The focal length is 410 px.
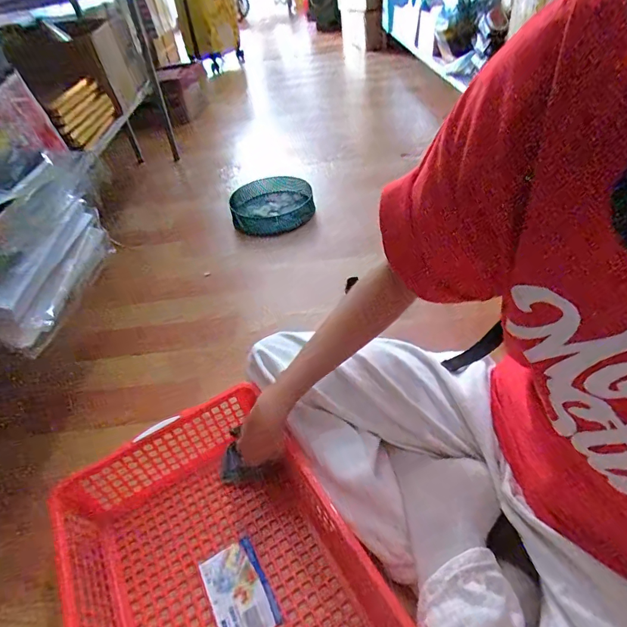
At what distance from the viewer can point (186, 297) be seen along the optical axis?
3.003 feet

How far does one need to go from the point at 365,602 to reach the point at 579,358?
14.84 inches

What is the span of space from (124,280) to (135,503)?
43.1cm

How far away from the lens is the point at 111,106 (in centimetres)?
108.0

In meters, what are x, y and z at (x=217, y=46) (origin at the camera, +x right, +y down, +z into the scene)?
(-0.527, -1.473, 2.244)

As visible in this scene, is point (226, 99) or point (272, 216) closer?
point (272, 216)

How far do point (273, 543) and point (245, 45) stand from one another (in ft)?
8.51

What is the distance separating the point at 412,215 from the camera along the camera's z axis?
345 mm

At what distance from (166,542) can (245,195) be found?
0.87 m

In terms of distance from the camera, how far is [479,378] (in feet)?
1.74

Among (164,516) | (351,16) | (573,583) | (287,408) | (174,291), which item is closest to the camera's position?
(573,583)

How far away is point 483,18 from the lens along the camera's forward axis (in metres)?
1.20

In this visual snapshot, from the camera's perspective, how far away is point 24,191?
1.904 feet

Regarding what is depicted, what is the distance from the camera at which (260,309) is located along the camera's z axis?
871 mm

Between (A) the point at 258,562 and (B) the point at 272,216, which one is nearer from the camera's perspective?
(A) the point at 258,562

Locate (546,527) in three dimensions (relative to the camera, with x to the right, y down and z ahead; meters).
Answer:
(0.232, 0.214, 0.407)

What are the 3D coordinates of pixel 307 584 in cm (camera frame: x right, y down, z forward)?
(-0.8, 33.1, 49.7)

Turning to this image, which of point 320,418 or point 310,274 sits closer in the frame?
point 320,418

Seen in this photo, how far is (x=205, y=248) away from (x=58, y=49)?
66.3 cm

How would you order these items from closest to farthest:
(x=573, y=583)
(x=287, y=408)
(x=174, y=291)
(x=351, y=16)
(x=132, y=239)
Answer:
(x=573, y=583)
(x=287, y=408)
(x=174, y=291)
(x=132, y=239)
(x=351, y=16)

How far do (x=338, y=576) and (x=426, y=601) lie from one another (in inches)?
5.30

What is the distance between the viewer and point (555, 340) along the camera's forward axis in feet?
0.91

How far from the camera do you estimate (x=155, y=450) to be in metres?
0.58
